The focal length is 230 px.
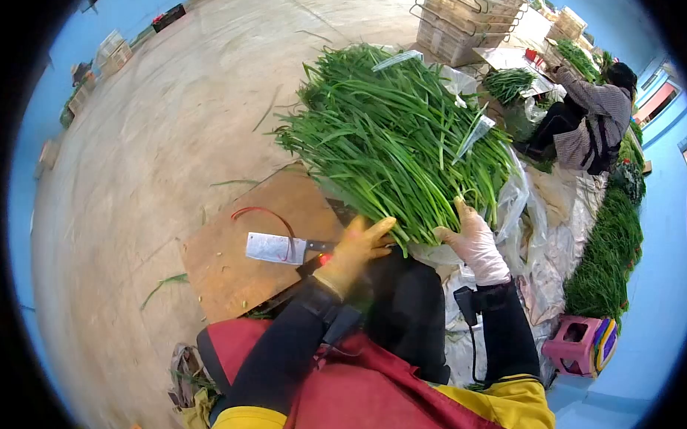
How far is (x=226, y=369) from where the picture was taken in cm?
33.4

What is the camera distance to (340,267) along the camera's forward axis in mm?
361

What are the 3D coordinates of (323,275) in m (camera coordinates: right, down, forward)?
(-0.032, 0.096, 0.352)

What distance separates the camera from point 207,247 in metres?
0.591

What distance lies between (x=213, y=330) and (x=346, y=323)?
0.318 metres

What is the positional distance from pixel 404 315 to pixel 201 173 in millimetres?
1077

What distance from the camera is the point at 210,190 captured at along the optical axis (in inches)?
36.91

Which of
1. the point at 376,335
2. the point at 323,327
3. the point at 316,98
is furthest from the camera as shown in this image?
the point at 316,98

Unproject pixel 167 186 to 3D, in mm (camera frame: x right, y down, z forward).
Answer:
(-911, -143, 911)

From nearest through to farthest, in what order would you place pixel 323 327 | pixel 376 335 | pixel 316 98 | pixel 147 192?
1. pixel 323 327
2. pixel 376 335
3. pixel 316 98
4. pixel 147 192

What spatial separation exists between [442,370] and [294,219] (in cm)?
53.2

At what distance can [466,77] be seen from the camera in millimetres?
431

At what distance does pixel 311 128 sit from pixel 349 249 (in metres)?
0.301

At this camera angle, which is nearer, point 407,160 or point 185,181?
point 407,160

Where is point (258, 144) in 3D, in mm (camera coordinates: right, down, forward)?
(-415, -335, 1019)

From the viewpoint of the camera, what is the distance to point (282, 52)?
3.922 feet

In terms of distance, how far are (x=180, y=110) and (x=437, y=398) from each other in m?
1.692

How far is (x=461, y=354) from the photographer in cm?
73.9

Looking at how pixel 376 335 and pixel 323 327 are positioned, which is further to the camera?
pixel 376 335

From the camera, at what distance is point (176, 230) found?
32.83 inches

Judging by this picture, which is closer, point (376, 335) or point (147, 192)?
point (376, 335)

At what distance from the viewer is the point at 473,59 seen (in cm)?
118.7

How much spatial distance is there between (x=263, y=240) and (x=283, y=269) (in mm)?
97
